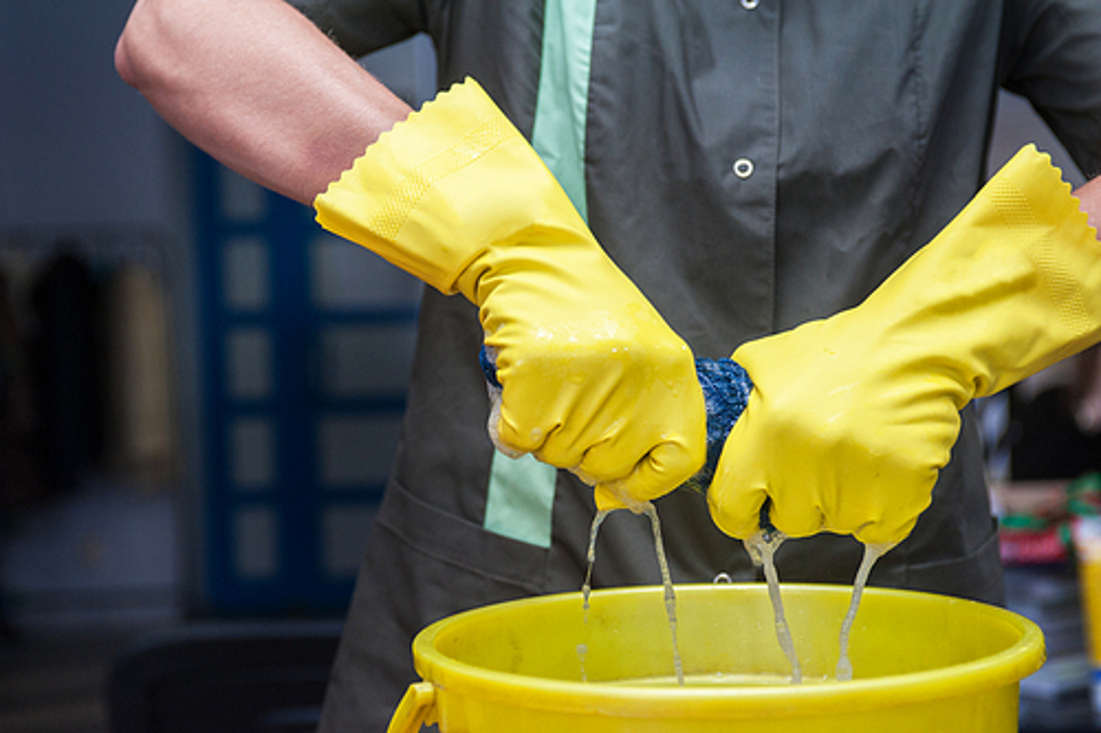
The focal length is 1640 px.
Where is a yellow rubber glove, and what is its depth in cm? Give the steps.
Pixel: (531, 296)
Endpoints: (395, 128), (681, 480)
Apparent size = √((681 − 395)² + (480 − 128)²) = 454 px
Physical size ≈ 23.9 cm
Depth = focal length × physical size ÷ apparent size = 1640 × 23.9 ÷ 454 = 86.3 cm
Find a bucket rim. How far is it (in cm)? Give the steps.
Pixel: (732, 698)
Endpoints: (419, 672), (1040, 663)
Apparent size = √((1040 − 419)² + (672 − 663)²) = 621 px
Physical size ≈ 28.1 cm
Depth = focal length × physical size ÷ apparent size = 1640 × 28.1 ÷ 621 = 74.2 cm
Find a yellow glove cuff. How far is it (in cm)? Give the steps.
Pixel: (432, 188)
Endpoints: (357, 243), (511, 124)
Apparent size = √((511 − 357)² + (243 − 124)²) = 195 px
Physical size ≈ 10.3 cm
Depth = focal length × physical size ÷ apparent size = 1640 × 10.3 ÷ 195 = 86.6 cm
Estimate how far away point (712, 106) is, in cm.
106.3
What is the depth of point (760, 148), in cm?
105.5
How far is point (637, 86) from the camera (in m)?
1.08
